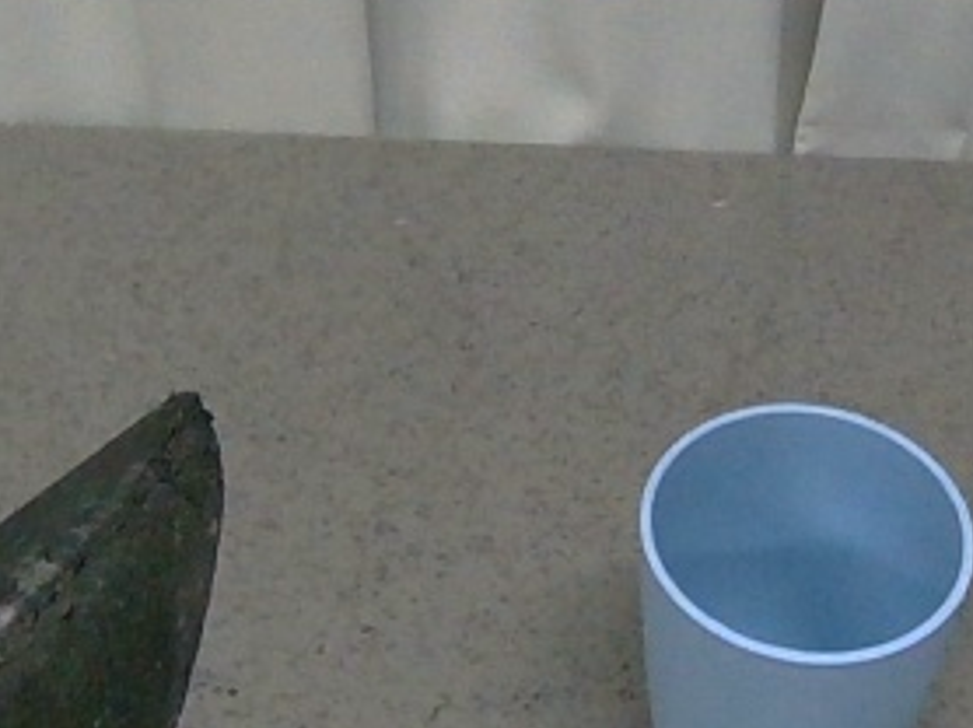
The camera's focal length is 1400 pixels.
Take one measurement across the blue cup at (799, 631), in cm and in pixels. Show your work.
Real span ~ 6.9 cm
Opposite edges: (645, 631), (950, 631)
Apparent span = 950 - 645 = 305 px
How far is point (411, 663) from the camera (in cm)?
41.2
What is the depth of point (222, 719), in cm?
39.2
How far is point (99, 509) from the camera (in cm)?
8.3
